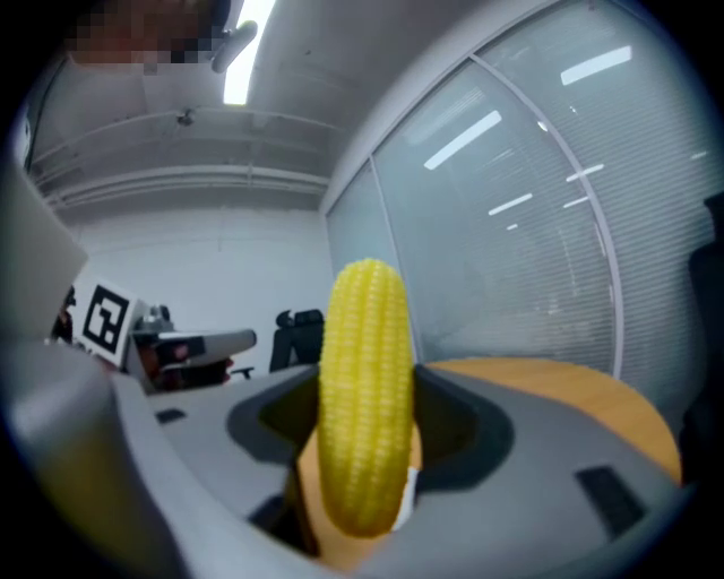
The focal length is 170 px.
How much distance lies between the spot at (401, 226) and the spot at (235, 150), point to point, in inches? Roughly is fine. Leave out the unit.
99
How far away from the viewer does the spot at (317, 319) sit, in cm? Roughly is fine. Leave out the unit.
195
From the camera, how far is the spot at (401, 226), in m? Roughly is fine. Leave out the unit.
1.12
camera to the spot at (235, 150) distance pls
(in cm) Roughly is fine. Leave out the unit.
162
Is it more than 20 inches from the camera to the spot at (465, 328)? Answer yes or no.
yes
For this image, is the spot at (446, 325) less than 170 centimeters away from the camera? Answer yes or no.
yes
